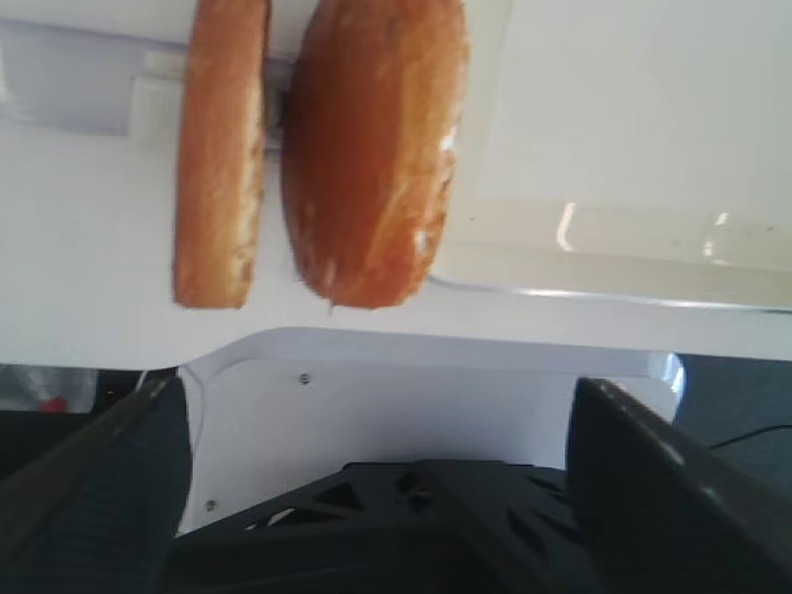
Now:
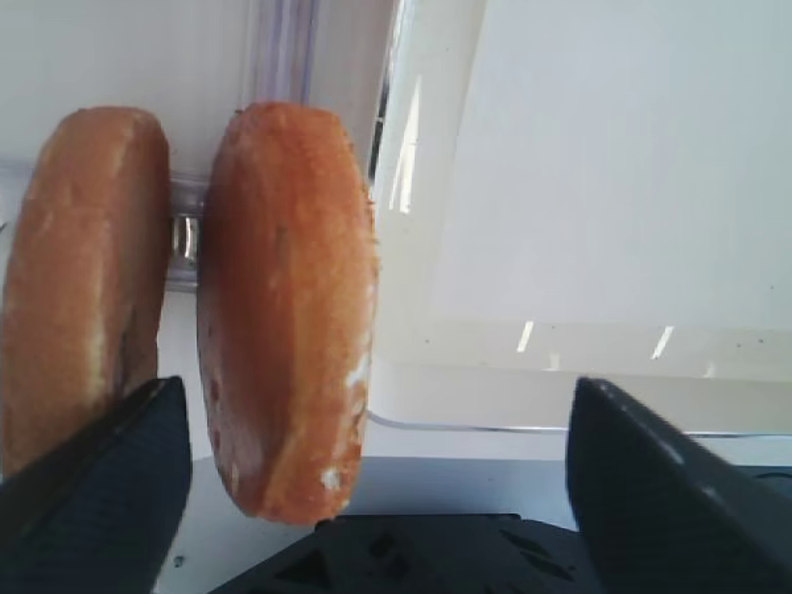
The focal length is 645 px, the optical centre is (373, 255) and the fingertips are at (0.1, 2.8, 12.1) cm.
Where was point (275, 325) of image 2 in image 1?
[384, 103]
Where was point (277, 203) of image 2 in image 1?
[388, 5]
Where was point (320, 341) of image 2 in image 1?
[423, 106]
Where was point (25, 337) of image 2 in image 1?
[207, 83]
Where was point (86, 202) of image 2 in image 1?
out of view
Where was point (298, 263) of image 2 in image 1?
[408, 43]
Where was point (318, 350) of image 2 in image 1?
[421, 114]
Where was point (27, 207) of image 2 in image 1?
out of view
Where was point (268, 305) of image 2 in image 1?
[377, 92]
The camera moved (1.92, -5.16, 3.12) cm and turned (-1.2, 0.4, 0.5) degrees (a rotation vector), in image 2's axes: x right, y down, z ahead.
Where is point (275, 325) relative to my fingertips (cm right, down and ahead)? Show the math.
Match in image 1: (384, 103)
Lens distortion: small
With the camera's turn undone = (384, 103) rotated by (1.2, -0.4, -0.5) degrees = (378, 89)
Disparity in y = 89 - 325 = -236 px
Pixels from centre = 89 - 255 = -166 px
Depth = (focal length × move down - pixels from centre × move ahead) / disparity = (645 × (-5.16) - (-166) × 3.12) / (-236) = (-3328.2 - (-517.92)) / (-236) = -2810.28 / (-236) = 11.9 cm
Right of the camera = (x - centre x) × depth / focal length = (275 - 373) × 11.9 / 645 = -1.8 cm
Down from the camera = (y - centre y) × depth / focal length = (325 - 255) × 11.9 / 645 = 1.3 cm
From the fingertips = (right, down, depth) - fingertips = (-1.8, 1.3, 11.9) - (0.1, 2.8, 12.1) = (-1.9, -1.5, -0.2) cm
Between the fingers? maybe
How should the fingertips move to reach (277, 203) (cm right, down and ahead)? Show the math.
Match in image 1: (388, 5)
Lens distortion: small
With the camera's turn undone = (388, 5) rotated by (1.2, -0.4, -0.5) degrees = (381, -11)
Disparity in y = -11 - 203 = -214 px
Pixels from centre = -11 - 255 = -266 px
Depth = (focal length × move down - pixels from centre × move ahead) / disparity = (645 × (-5.16) - (-266) × 3.12) / (-214) = (-3328.2 - (-829.92)) / (-214) = -2498.28 / (-214) = 11.7 cm
Right of the camera = (x - centre x) × depth / focal length = (277 - 373) × 11.7 / 645 = -1.7 cm
Down from the camera = (y - centre y) × depth / focal length = (203 - 255) × 11.7 / 645 = -0.9 cm
From the fingertips = (right, down, depth) - fingertips = (-1.7, -0.9, 11.7) - (0.1, 2.8, 12.1) = (-1.8, -3.7, -0.4) cm
Between the fingers? no
